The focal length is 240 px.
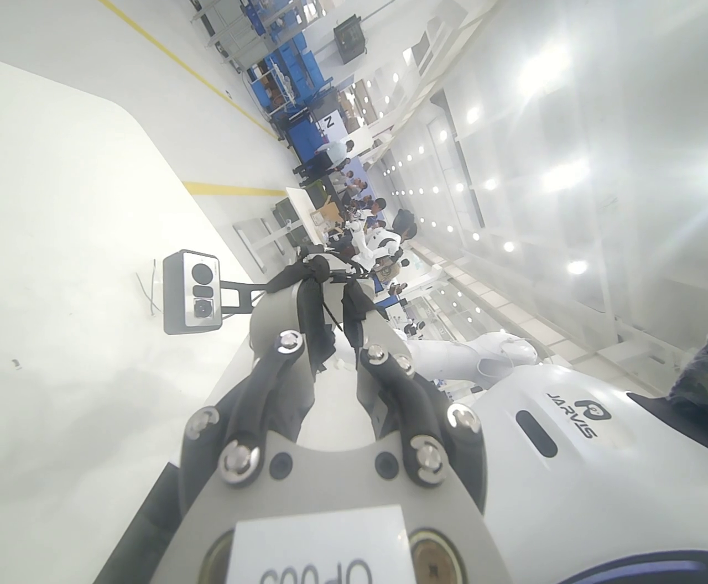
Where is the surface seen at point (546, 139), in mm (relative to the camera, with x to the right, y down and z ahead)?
(2983, -2190, 3580)

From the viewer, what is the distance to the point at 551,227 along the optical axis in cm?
403.7

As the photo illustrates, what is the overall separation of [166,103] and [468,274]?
6521mm

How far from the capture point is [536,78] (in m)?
3.387

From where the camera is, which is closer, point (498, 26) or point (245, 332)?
point (245, 332)

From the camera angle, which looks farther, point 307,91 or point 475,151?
point 307,91

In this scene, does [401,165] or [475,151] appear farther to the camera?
[401,165]

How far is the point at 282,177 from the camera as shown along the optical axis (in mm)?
4617

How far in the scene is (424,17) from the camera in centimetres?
487.8

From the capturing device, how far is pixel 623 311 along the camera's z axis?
351.2cm

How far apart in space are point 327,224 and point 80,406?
2.326m

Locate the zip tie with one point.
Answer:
[331, 316]

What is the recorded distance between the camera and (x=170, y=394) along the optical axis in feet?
1.281

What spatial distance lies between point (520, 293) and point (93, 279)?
21.317 feet

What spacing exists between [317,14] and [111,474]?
7303mm

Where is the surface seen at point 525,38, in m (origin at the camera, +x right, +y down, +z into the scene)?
(2.500, -3.396, 3.330)

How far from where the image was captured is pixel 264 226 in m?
2.879

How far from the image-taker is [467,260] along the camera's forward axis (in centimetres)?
644.9
